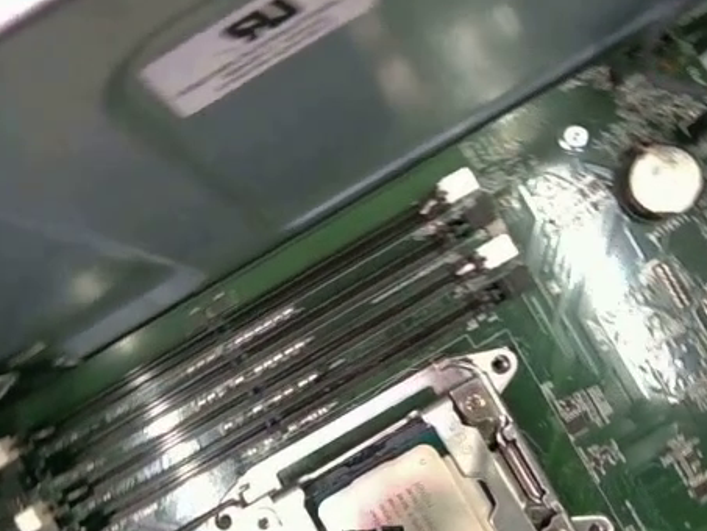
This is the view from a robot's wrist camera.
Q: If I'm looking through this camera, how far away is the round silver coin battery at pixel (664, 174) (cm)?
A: The distance from the camera to the round silver coin battery at pixel (664, 174) is 17.4cm.
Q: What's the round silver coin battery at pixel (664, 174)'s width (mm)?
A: The round silver coin battery at pixel (664, 174) is approximately 21mm in width.
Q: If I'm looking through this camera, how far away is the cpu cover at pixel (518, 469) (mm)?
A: From where the picture was taken, the cpu cover at pixel (518, 469) is about 174mm away.
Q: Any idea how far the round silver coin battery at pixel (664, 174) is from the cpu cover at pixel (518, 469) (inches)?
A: A straight line from the round silver coin battery at pixel (664, 174) to the cpu cover at pixel (518, 469) would be 3.7in long.
